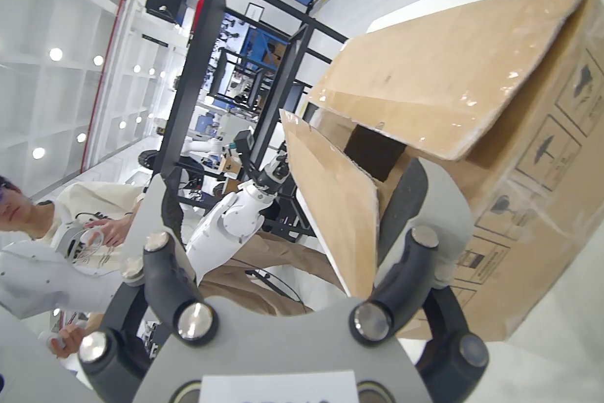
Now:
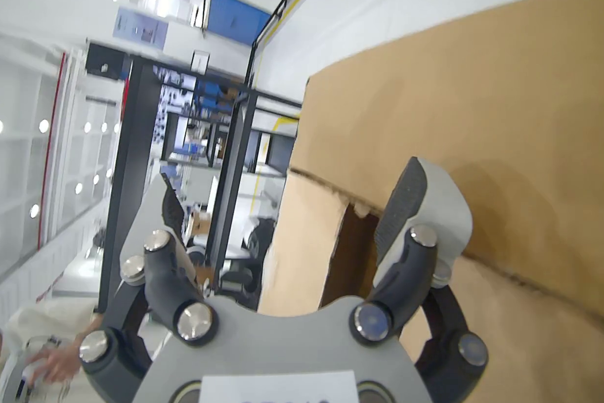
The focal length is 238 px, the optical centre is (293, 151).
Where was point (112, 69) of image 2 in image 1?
[169, 11]
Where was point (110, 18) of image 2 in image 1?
out of view
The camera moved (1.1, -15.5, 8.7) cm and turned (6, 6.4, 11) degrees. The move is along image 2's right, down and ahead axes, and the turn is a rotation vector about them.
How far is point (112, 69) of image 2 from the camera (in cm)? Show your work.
Same point in image 1: (169, 11)
Lens distortion: too large to triangulate
Estimated depth ≈ 385.5 cm
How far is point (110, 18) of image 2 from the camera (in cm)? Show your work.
Same point in image 1: out of view, so can't triangulate
Estimated depth ≈ 355.8 cm
